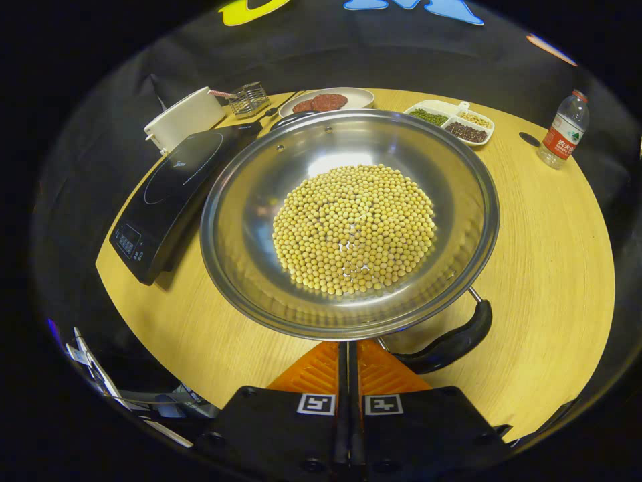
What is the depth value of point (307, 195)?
about 0.222 meters
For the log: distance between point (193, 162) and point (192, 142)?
about 0.123 meters
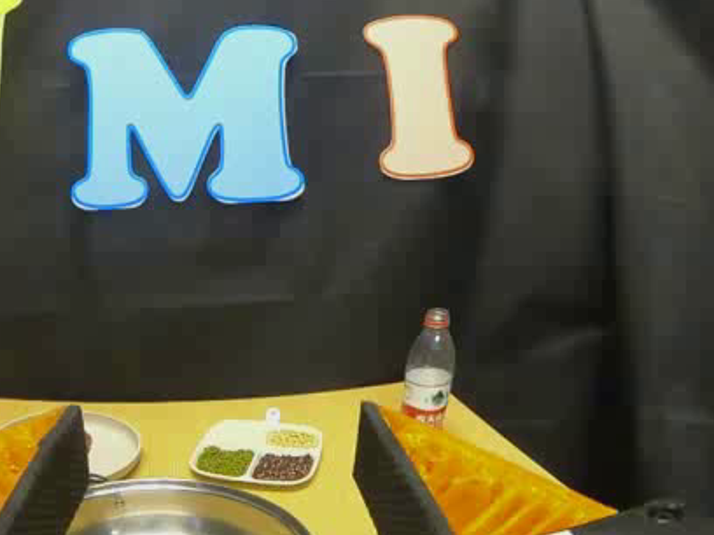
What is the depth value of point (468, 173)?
about 0.998 meters
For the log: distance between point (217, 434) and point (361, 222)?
about 0.450 meters
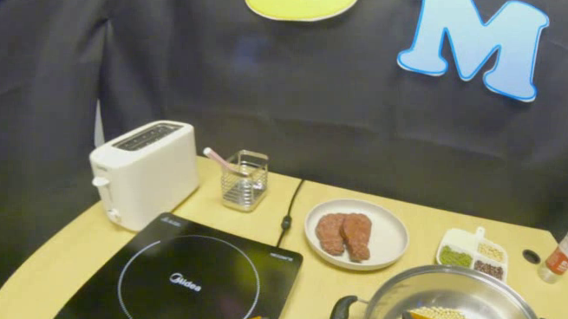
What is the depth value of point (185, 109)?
about 0.840 meters
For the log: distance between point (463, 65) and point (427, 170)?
about 0.334 meters
